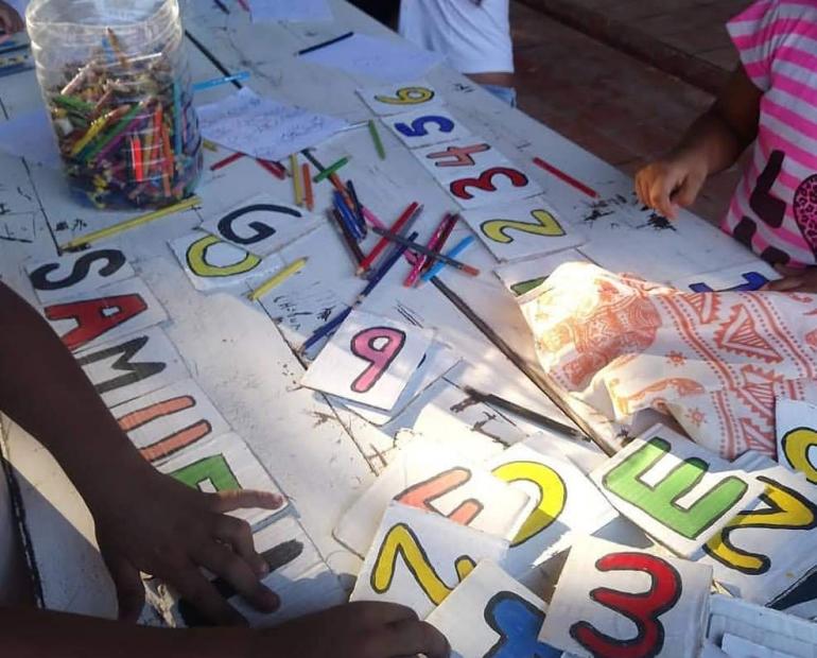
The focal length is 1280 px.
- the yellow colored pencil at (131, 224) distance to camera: 1.29 m
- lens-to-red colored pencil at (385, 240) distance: 1.27 m
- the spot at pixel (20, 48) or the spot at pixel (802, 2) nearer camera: The spot at pixel (802, 2)
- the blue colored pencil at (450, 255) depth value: 1.26 m
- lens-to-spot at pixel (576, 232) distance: 1.29 m
